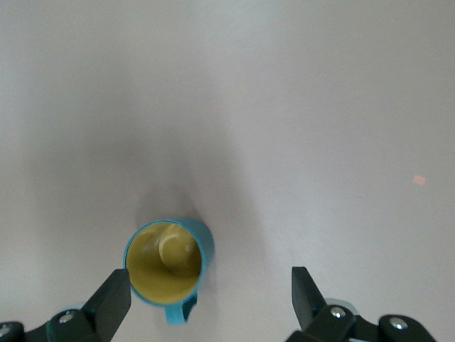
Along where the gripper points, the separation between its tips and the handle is 9.0 centimeters.
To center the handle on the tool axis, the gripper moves 3.7 centimeters to the left and 8.6 centimeters down.
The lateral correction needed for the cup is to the left.
